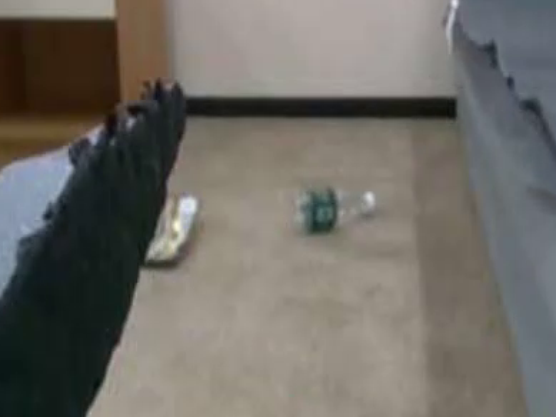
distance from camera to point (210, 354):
1.09 m
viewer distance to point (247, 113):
2.09 m
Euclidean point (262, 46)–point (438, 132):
0.54 m
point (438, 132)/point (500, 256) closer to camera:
point (500, 256)
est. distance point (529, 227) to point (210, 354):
0.55 m
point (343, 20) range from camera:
1.99 m
